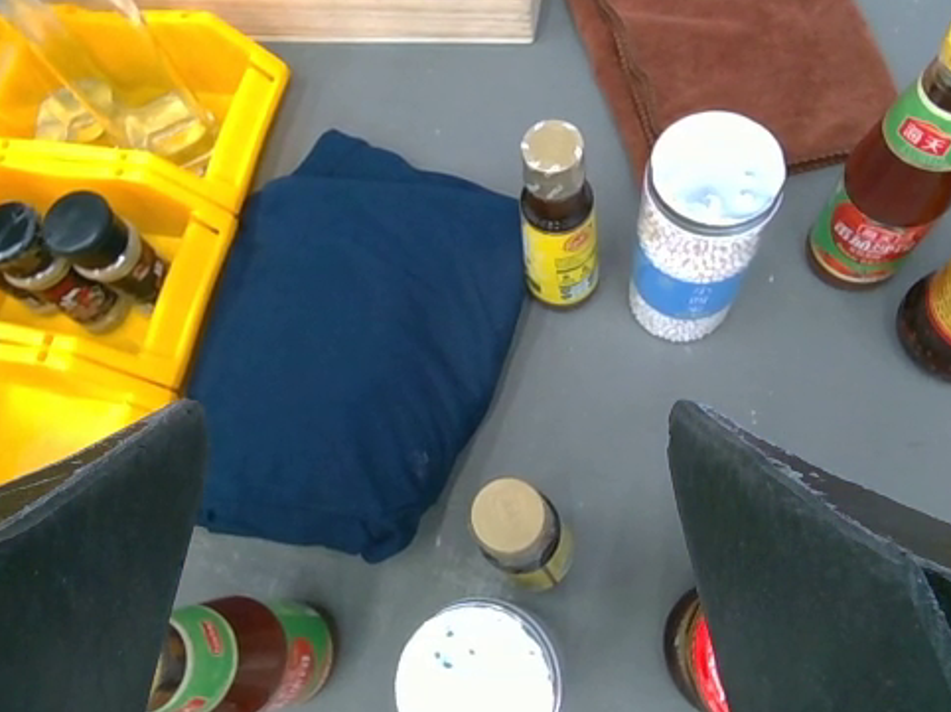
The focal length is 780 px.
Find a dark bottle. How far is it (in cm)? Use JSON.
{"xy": [85, 231], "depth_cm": 42.0}
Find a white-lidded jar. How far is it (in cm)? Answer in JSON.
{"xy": [717, 166], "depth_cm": 33.0}
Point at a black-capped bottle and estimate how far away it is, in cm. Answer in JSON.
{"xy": [6, 241], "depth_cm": 42.5}
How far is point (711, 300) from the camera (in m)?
0.396
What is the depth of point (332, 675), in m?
0.419
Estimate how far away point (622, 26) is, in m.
0.526
